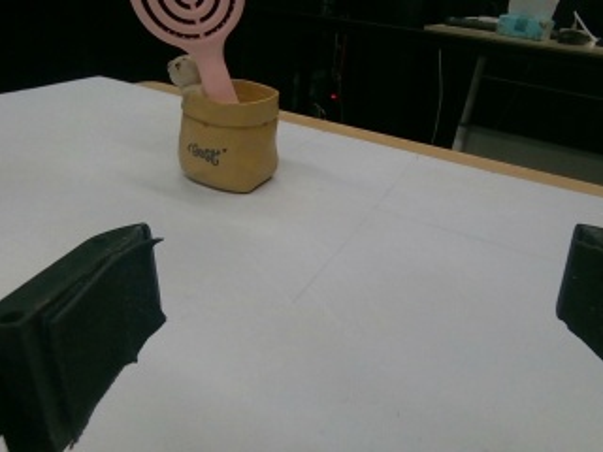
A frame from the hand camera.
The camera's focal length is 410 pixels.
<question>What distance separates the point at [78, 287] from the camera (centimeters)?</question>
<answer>The camera is 6.4 centimeters from the point at [78, 287].</answer>
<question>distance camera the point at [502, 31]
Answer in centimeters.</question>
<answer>113.6 centimeters or so.</answer>
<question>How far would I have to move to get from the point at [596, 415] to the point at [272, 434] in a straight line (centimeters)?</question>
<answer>Roughly 14.7 centimeters.</answer>
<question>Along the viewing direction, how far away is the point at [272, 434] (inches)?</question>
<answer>6.6 inches or so.</answer>
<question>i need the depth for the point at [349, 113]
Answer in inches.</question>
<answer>It's 78.8 inches away.</answer>
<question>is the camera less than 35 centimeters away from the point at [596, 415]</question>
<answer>Yes</answer>
